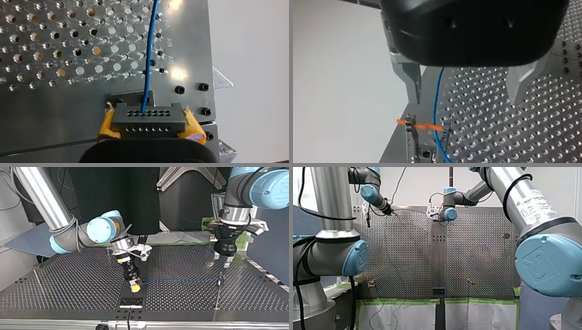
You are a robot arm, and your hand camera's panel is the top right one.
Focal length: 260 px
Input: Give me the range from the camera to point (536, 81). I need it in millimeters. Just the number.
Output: 459
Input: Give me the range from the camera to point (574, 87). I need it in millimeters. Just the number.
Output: 455
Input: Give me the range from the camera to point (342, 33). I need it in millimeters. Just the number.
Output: 1558
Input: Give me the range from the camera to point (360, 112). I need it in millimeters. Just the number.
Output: 1113
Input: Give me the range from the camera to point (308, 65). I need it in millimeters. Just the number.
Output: 1343
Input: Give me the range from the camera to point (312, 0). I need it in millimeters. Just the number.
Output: 1801
